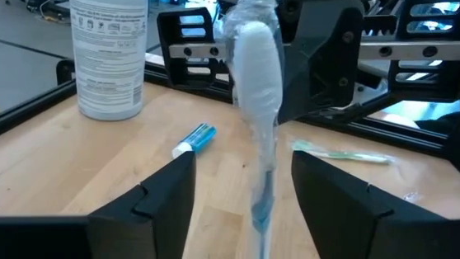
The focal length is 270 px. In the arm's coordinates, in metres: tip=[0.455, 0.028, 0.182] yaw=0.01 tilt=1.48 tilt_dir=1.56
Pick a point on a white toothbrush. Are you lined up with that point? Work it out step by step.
White toothbrush: pixel (256, 70)
Going straight down, the gripper lands at: (242, 159)
Error right in the picture: about -0.004 m
Error up in the picture: about -0.005 m (as if seen from straight overhead; perspective puts the point's pixel above the landing spot)
Picture right, in the arm's axes = (cos(yaw), sin(yaw)) = (cos(0.01), sin(0.01)) = (1.000, 0.010)
Picture up, in the arm's axes = (-sin(yaw), cos(yaw)) = (-0.010, 1.000)
Move = error right * picture right + error up * picture up = -0.004 * (1.000, 0.010) + (-0.005) * (-0.010, 1.000) = (-0.004, -0.005) m
Goal = tip + move = (0.455, 0.028) + (-0.004, -0.005) = (0.451, 0.023) m
Length of the move = sqrt((-0.004)^2 + (-0.005)^2) = 0.006 m
Lined up (within 0.02 m)? 0.006 < 0.02, so yes
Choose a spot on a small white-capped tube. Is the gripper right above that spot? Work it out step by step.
Small white-capped tube: pixel (195, 138)
Going straight down, the gripper lands at: (242, 159)
Error right in the picture: about -0.020 m
Error up in the picture: about 0.255 m
Picture right, in the arm's axes = (cos(yaw), sin(yaw)) = (cos(0.01), sin(0.01)) = (1.000, 0.010)
Picture up, in the arm's axes = (-sin(yaw), cos(yaw)) = (-0.010, 1.000)
Move = error right * picture right + error up * picture up = -0.020 * (1.000, 0.010) + 0.255 * (-0.010, 1.000) = (-0.023, 0.255) m
Goal = tip + move = (0.455, 0.028) + (-0.023, 0.255) = (0.432, 0.283) m
Length of the move = sqrt((-0.023)^2 + 0.255^2) = 0.256 m
Lined up (within 0.02 m)? 0.256 >= 0.02, so no
